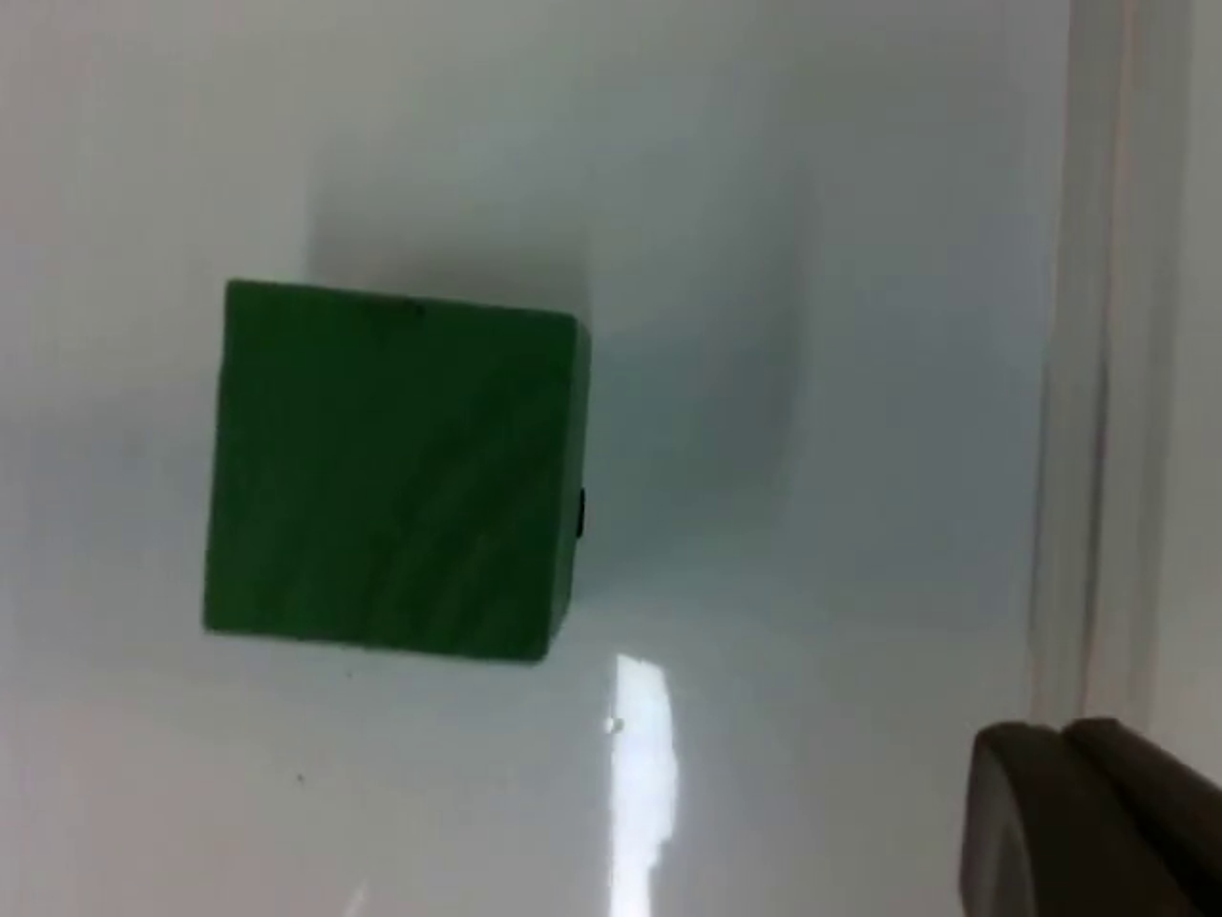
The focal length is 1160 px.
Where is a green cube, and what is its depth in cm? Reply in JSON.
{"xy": [401, 438], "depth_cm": 17.0}
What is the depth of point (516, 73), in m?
0.219
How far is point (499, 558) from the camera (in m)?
0.171
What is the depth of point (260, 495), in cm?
17.2
